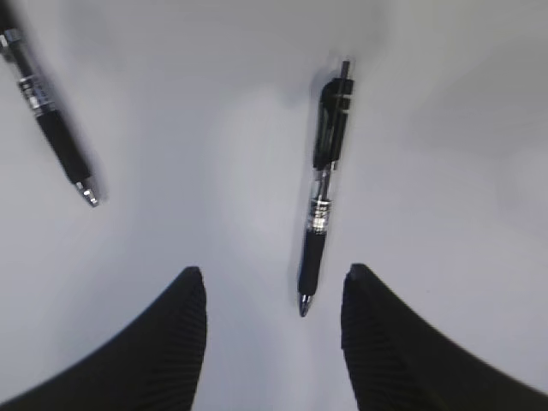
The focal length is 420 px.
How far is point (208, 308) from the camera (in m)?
0.26
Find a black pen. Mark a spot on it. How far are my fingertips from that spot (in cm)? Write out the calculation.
Where the fingertips would meet: pixel (271, 277), depth: about 12.1 cm
Black pen: pixel (31, 81), depth: about 21.2 cm
Ahead = object depth - fingertip depth = 21.2 - 12.1 = 9.1 cm
Right of the fingertips: about -12.1 cm
Down from the fingertips: about -7.9 cm
Straight-line distance = sqrt(ahead^2 + right^2 + down^2) = sqrt(9.1^2 + (-12.1)^2 + (-7.9)^2) = 17.1 cm
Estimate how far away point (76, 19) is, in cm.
21.4
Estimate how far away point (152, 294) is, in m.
0.25
